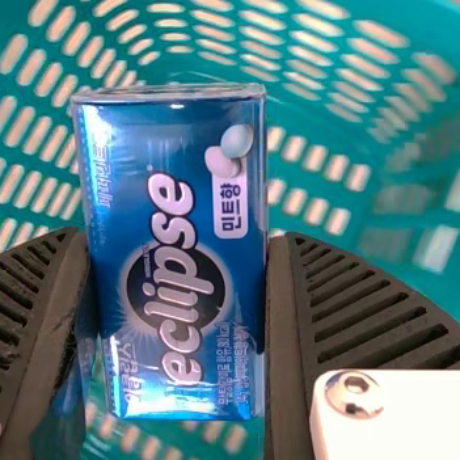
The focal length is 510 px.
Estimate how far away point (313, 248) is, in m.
0.117
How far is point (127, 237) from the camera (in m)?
0.107
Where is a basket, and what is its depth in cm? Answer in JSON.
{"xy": [421, 118], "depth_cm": 29.6}
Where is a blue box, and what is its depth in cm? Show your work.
Pixel: (173, 181)
Edges: (90, 254), (264, 250)
Span in the image = √((264 − 90)² + (254 − 250)²) = 174 px
True span ≈ 3.7 cm
Distance = focal length × true span / span in the image = 510 × 3.7 / 174 = 10.8 cm
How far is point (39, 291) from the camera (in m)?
0.098
